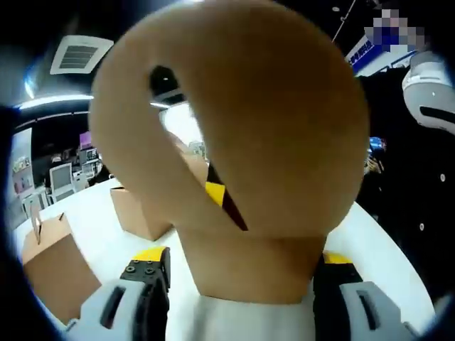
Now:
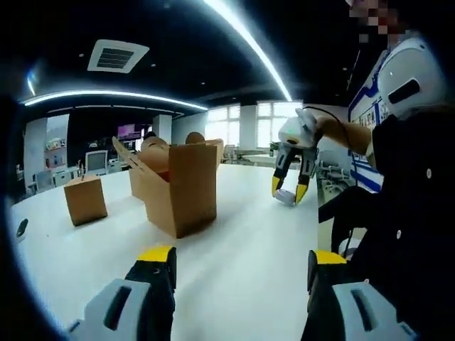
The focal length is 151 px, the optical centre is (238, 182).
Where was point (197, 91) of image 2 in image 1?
[160, 88]
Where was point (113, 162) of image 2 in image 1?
[78, 175]
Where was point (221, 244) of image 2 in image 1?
hidden
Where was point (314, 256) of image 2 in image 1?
on the gripper
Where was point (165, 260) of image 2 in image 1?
on the gripper
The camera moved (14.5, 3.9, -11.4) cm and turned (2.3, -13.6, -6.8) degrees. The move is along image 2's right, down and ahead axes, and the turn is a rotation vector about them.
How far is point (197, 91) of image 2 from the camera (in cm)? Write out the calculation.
In image 1: (160, 88)
Lens distortion: too large to triangulate
Depth ~ 364.2 cm
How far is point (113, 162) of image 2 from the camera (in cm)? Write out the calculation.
In image 1: (78, 175)
Lens distortion: too large to triangulate
Depth ~ 226.5 cm
